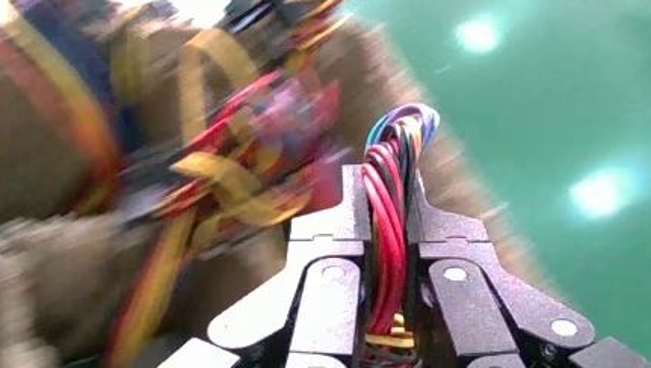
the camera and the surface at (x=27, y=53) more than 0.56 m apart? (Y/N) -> N
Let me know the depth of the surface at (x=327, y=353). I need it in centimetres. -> 9.2 cm
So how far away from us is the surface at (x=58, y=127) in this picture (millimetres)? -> 293 mm
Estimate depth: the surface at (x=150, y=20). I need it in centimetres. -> 27.9 cm
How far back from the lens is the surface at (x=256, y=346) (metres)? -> 0.096 m
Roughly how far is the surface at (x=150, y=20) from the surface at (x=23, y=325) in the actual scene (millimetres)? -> 133 mm
